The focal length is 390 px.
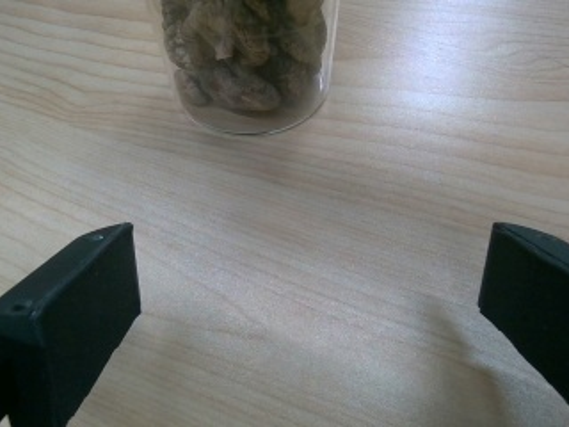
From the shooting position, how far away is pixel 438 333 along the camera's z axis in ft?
0.351

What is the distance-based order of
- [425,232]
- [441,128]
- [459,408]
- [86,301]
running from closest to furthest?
[86,301] < [459,408] < [425,232] < [441,128]

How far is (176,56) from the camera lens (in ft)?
0.418

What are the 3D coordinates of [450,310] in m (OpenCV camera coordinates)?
(0.047, 0.028, 0.110)

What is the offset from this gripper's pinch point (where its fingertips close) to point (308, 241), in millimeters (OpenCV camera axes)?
(1, 2, 10)

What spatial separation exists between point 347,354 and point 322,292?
0.019 metres

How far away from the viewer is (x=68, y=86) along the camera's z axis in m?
0.163

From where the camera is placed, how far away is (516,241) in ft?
0.255

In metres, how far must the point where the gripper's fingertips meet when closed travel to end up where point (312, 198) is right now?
0.022

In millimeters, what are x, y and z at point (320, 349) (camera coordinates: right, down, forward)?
(10, 37, 105)

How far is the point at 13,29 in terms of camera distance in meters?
0.185

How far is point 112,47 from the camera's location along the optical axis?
0.177 m

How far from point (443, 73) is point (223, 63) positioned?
9.7cm

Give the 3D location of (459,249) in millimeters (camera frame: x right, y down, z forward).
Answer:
(54, 11, 121)

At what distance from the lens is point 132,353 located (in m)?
0.104

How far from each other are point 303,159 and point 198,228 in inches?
1.78

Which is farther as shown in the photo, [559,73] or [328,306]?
[559,73]

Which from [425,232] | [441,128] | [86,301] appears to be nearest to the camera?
[86,301]

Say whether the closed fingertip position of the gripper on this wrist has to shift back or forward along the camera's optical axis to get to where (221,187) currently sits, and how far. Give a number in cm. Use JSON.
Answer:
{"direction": "forward", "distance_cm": 2.1}

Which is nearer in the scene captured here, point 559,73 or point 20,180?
point 20,180

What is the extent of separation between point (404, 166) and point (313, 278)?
0.054 metres

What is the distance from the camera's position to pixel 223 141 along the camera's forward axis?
14.5 centimetres

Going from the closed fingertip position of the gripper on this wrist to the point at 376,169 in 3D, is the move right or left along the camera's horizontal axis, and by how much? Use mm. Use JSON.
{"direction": "right", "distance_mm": 26}

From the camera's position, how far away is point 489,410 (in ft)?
0.317

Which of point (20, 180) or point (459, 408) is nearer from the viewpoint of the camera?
point (459, 408)

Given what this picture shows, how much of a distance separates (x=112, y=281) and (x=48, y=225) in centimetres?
6.7

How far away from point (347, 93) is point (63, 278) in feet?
0.423
